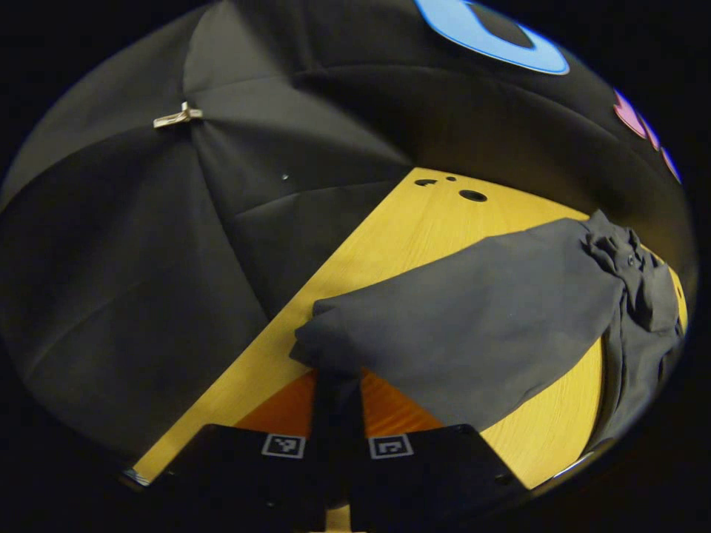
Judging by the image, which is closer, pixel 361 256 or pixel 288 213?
pixel 361 256

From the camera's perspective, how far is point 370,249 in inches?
10.61

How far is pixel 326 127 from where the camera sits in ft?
1.41

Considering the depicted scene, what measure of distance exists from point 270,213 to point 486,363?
19.54 inches

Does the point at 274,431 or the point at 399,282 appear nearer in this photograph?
the point at 274,431

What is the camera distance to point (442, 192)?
15.93 inches

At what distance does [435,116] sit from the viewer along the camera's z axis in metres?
0.37

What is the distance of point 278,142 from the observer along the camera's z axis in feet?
1.39

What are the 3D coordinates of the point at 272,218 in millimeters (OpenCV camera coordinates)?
(-184, -122, 494)

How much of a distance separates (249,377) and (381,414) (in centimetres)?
10.6

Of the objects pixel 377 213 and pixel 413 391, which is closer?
pixel 413 391

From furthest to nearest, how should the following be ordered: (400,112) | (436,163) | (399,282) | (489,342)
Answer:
1. (436,163)
2. (400,112)
3. (399,282)
4. (489,342)

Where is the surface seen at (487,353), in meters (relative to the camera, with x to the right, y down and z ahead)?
(0.095, 0.069, 0.139)

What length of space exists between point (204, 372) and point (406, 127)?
0.79 m

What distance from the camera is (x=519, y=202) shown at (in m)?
0.38

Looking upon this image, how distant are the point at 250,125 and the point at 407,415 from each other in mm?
555

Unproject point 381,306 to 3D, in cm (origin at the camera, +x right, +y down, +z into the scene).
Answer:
(2.0, 3.4, 17.9)

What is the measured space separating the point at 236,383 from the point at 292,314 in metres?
0.08

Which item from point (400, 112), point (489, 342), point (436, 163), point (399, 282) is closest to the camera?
point (489, 342)

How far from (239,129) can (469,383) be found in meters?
0.57

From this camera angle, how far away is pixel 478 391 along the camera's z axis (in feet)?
0.38

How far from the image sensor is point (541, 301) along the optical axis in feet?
0.57

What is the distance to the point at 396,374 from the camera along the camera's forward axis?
0.436 feet
